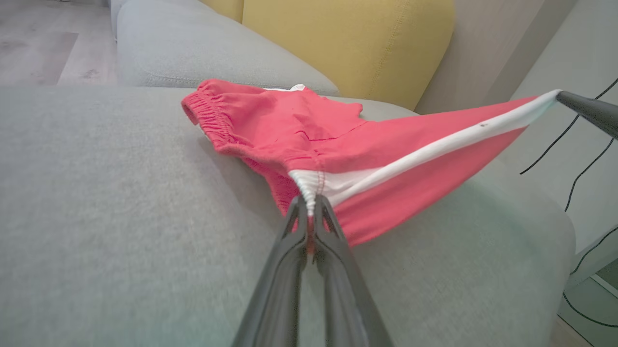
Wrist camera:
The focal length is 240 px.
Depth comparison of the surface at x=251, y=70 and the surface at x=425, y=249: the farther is the surface at x=251, y=70.
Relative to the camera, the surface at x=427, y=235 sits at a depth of 219 mm.
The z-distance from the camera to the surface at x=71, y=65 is 1113 mm.
